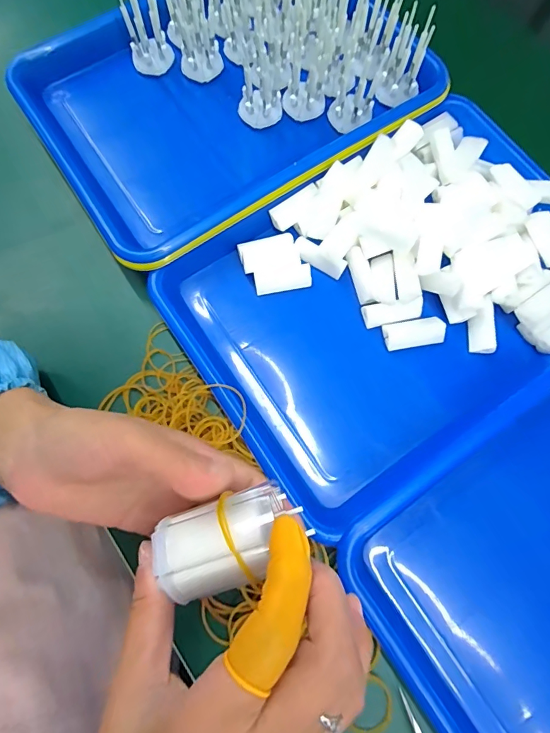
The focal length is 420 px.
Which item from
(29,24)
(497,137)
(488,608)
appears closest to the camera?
(488,608)

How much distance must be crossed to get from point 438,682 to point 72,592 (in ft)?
0.764

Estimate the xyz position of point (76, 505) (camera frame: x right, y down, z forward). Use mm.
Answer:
(-107, 73, 228)

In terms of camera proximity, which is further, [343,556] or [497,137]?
[497,137]

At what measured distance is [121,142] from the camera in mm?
367

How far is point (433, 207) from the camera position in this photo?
0.333 metres

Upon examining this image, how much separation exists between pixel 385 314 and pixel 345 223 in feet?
0.269

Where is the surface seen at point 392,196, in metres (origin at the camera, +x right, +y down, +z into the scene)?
(0.094, -0.139, 0.326)

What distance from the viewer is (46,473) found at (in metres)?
0.209

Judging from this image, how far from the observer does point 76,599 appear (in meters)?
0.268

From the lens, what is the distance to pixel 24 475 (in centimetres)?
21.5

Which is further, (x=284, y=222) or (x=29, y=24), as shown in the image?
(x=29, y=24)

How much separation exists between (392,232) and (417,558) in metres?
0.240

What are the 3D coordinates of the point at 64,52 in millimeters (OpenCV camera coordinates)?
(-197, -295, 356)

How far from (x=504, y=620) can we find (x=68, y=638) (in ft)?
0.933

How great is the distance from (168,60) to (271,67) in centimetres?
10.2

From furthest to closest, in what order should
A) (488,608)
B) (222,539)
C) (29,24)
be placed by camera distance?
(29,24)
(488,608)
(222,539)

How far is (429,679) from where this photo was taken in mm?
280

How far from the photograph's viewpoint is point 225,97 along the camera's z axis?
14.57 inches

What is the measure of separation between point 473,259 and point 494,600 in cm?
25.0

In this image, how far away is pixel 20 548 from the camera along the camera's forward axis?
0.791 feet

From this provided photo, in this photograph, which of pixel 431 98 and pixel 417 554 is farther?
pixel 431 98

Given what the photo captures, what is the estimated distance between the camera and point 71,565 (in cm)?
27.9
